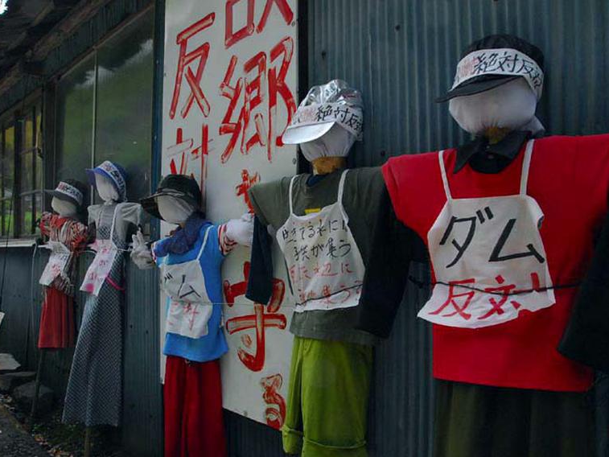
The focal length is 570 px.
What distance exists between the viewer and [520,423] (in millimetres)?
1555

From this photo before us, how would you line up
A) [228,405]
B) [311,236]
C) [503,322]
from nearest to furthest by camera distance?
[503,322]
[311,236]
[228,405]

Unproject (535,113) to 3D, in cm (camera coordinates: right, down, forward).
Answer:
(70, -35, 175)

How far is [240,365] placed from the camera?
9.51 ft

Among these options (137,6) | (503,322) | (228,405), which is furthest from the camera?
(137,6)

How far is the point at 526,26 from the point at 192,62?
208 centimetres

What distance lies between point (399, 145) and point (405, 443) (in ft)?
3.75

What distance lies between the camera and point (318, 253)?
2.21 metres

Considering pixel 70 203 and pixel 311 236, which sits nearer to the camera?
pixel 311 236

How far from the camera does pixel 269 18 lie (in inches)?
110

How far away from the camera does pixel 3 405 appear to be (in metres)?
5.42

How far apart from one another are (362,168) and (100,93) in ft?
11.4

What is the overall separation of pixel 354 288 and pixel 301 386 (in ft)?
1.51

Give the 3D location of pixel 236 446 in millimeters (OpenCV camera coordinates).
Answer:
(-368, 1188, 3107)

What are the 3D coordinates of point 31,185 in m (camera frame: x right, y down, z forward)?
(-3.09, -0.49, 6.45)

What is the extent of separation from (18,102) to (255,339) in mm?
5505

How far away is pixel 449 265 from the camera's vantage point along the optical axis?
1720 mm

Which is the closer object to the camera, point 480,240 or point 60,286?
point 480,240

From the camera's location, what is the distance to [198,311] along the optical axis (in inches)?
118

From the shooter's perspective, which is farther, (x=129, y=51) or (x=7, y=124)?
(x=7, y=124)

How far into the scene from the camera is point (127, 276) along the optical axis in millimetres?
4172

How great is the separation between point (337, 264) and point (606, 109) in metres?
1.01

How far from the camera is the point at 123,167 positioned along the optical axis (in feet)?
14.3
